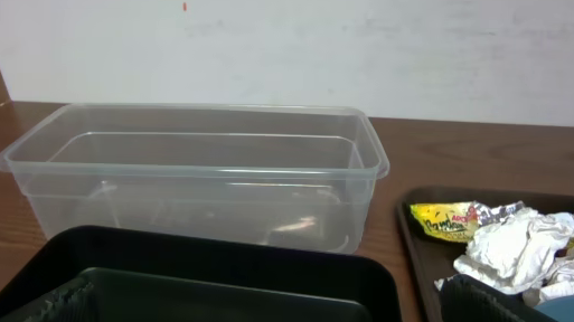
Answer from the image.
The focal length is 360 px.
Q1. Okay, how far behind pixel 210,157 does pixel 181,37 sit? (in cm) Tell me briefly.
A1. Around 16.0 cm deeper.

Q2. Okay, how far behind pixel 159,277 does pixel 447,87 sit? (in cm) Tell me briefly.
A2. Around 28.5 cm deeper.

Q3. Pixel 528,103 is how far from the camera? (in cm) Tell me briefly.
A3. The depth is 58.8 cm.

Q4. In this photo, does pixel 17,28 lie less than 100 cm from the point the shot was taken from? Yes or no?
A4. yes

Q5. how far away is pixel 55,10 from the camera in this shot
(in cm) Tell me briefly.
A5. Pixel 55,10 sits about 56.4 cm away.

